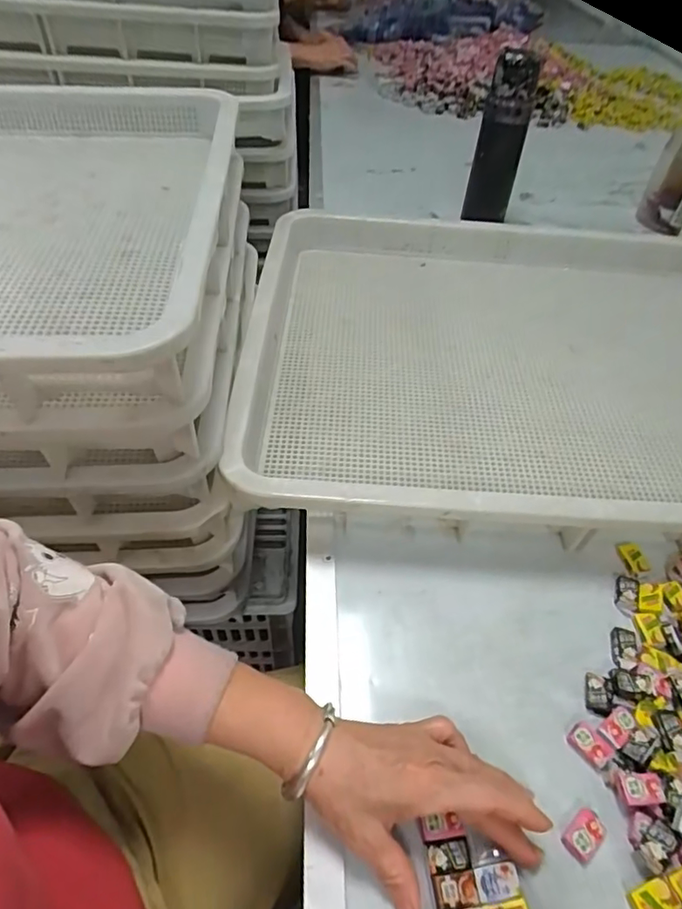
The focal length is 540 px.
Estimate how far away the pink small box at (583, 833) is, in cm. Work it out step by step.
Endpoints: (598, 816), (570, 854)
Actual size ≈ 3.0 cm
Apparent size = √((598 - 570)² + (854 - 816)²) = 47 px
Distance = focal length × actual size / apparent size = 540 × 3.0 / 47 = 34.5 cm
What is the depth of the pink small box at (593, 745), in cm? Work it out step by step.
Endpoints: (573, 727), (609, 763)
Actual size ≈ 3.5 cm
Apparent size = √((609 - 573)² + (763 - 727)²) = 51 px
Distance = focal length × actual size / apparent size = 540 × 3.5 / 51 = 37.1 cm
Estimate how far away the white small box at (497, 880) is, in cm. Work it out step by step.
Endpoints: (476, 886), (519, 878)
Actual size ≈ 2.6 cm
Apparent size = √((519 - 476)² + (886 - 878)²) = 44 px
Distance = focal length × actual size / apparent size = 540 × 2.6 / 44 = 31.9 cm
